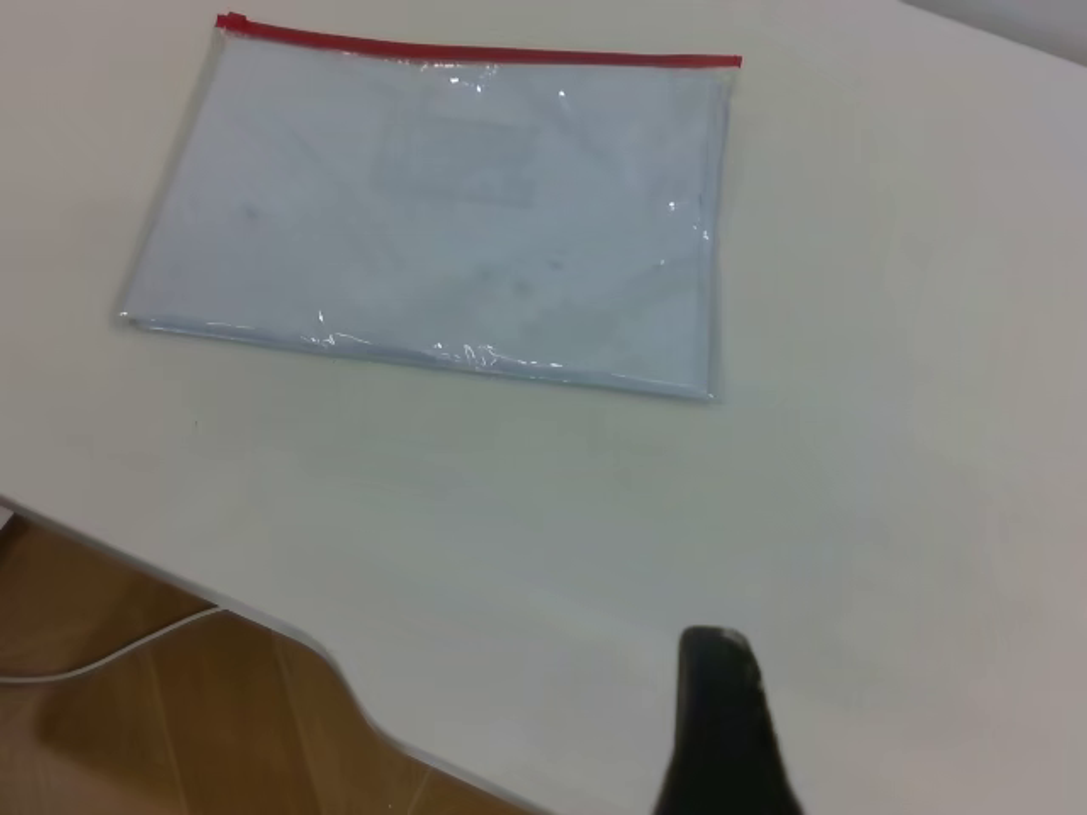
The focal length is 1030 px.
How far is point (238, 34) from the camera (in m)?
0.649
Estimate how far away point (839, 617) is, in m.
0.483
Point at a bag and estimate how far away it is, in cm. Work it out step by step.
Pixel: (450, 211)
Edges: (164, 182), (716, 229)
Span in pixels = sqrt((716 - 164)**2 + (229 - 182)**2) = 554 px
Real span ~ 31.4 cm
Depth = focal length * real span / span in pixels = 1030 * 31.4 / 554 = 58.4 cm
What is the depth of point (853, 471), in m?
0.522
